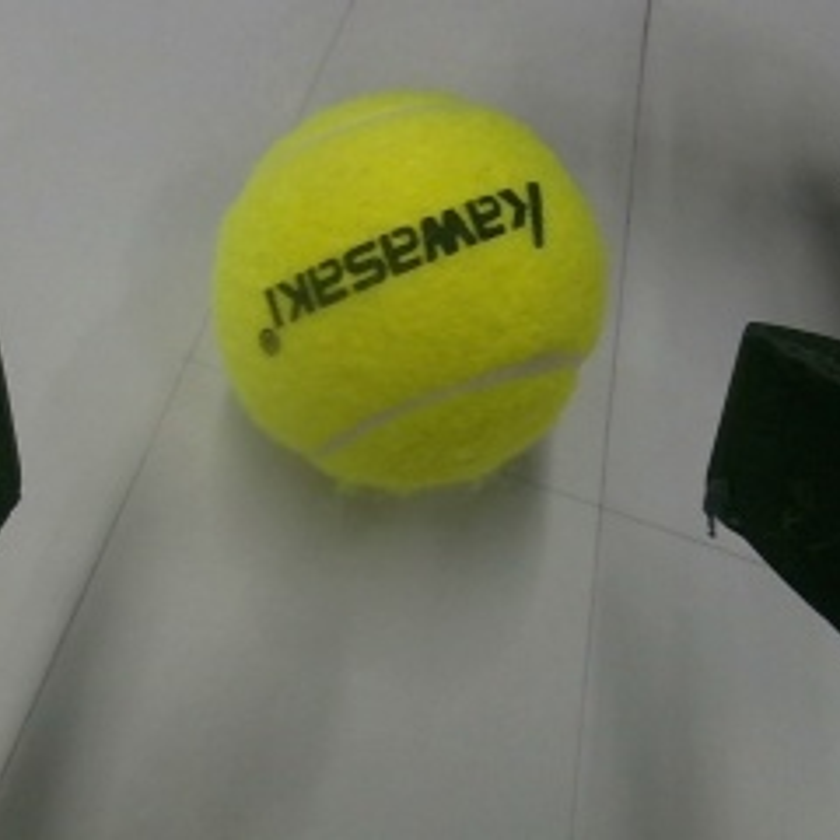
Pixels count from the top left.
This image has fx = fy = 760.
4 cm wide hole, the fuzzy tennis ball pass or not
(yes/no)
=> no
How far off is the fuzzy tennis ball from whoever took this picture in centimeters? Reply in plain English.
=> 10.4 cm, roughly.
